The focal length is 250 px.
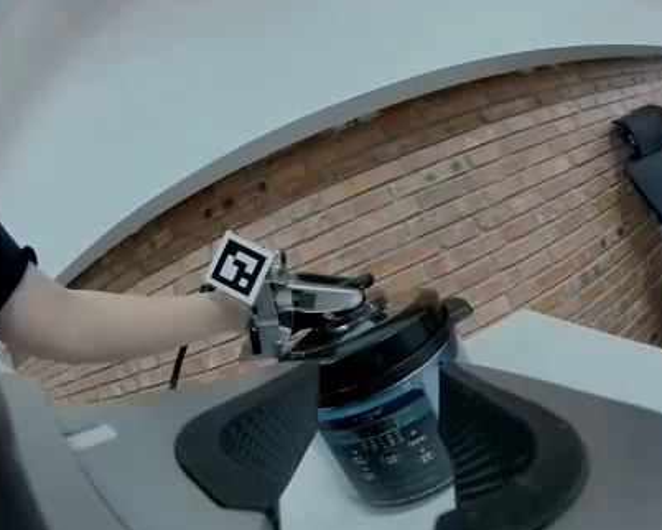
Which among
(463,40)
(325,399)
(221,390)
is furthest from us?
(463,40)

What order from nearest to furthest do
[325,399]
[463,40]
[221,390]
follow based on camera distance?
1. [221,390]
2. [325,399]
3. [463,40]

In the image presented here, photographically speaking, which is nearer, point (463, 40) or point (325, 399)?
point (325, 399)

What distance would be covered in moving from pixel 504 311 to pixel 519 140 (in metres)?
0.520

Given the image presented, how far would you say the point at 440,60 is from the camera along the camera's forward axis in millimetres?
473

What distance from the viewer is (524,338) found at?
1.457 feet

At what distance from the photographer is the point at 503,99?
56.5 centimetres

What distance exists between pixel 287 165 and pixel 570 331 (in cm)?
81.0

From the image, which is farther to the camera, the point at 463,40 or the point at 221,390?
the point at 463,40

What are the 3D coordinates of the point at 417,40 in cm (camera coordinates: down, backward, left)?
(-59.7, -48.3, -20.8)

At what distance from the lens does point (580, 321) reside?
0.532m

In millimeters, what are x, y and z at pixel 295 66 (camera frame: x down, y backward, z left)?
(-511, -541, 110)

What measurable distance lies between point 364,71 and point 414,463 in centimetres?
74.3

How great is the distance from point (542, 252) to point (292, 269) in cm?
71.9

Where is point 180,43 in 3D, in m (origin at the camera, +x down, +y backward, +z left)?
(-0.717, -0.608, 0.543)

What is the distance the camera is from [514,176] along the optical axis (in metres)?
0.569

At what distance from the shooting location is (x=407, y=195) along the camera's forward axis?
628mm

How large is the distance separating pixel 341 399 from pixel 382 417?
0.137ft

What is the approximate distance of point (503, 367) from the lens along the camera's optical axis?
0.398 meters

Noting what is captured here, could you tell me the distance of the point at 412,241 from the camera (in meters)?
0.627

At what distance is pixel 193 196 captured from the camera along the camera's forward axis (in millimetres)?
744

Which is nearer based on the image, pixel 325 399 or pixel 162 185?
pixel 325 399

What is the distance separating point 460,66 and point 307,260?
0.670 meters
